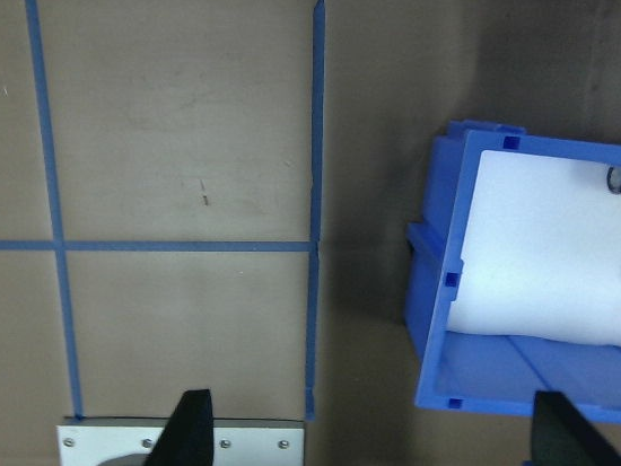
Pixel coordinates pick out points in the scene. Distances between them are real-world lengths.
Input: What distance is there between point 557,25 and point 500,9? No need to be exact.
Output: 5 cm
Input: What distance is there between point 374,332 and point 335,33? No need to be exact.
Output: 28 cm
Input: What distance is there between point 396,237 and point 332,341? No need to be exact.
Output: 12 cm
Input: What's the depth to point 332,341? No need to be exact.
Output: 52 cm
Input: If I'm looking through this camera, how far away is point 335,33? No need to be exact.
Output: 44 cm
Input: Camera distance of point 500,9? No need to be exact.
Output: 44 cm
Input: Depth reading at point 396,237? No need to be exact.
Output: 49 cm
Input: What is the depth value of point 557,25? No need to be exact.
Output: 44 cm
